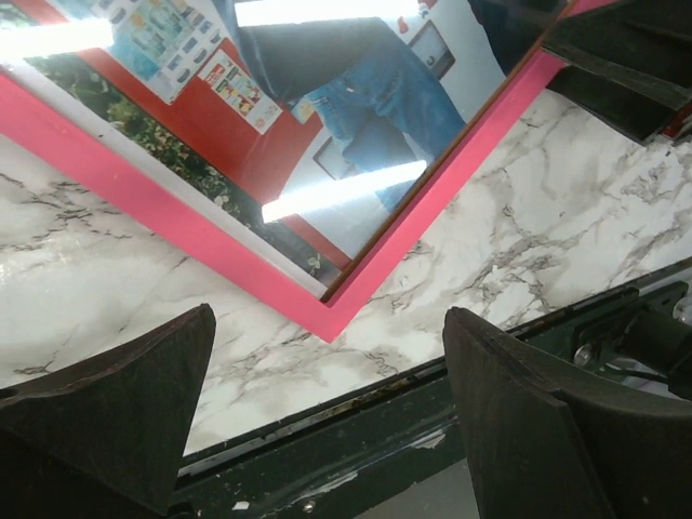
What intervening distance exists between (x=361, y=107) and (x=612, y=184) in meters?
0.283

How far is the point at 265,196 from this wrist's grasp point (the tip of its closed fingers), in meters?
0.124

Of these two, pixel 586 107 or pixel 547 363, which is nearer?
pixel 547 363

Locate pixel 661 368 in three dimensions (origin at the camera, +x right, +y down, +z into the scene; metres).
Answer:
(0.337, 0.111, 0.451)

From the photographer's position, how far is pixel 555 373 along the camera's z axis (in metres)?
0.085

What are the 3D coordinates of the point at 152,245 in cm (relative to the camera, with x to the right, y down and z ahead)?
(-10.9, -1.0, 23.4)

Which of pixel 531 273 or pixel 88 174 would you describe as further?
pixel 531 273

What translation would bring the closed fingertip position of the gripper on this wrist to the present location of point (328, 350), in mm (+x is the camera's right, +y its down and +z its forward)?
(-9, 46, 169)

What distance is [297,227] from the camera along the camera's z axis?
26.6cm

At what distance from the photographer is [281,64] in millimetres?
227

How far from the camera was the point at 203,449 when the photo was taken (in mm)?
300

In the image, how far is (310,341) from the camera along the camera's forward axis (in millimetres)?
307

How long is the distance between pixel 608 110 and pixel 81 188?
1.113 ft

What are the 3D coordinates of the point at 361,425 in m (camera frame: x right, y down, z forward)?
(0.011, 0.140, 0.367)

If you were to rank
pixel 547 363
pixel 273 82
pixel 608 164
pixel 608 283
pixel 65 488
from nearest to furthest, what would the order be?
1. pixel 65 488
2. pixel 547 363
3. pixel 273 82
4. pixel 608 164
5. pixel 608 283

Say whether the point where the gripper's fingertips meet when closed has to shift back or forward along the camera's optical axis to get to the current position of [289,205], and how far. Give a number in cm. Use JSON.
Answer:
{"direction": "forward", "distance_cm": 11.0}

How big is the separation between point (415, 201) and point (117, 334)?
0.663 ft

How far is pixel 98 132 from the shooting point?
0.202 m

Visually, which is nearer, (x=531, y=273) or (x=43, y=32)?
(x=43, y=32)

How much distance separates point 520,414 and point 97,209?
0.217 m

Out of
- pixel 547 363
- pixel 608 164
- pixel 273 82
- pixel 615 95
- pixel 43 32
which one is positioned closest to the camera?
pixel 547 363

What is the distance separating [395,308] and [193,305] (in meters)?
0.151

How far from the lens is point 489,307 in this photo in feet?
1.256

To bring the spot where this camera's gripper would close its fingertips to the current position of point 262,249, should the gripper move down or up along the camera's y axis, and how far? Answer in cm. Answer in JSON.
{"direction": "up", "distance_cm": 2.8}

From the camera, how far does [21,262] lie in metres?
0.209

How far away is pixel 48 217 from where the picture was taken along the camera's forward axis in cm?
20.7

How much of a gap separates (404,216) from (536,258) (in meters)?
0.171
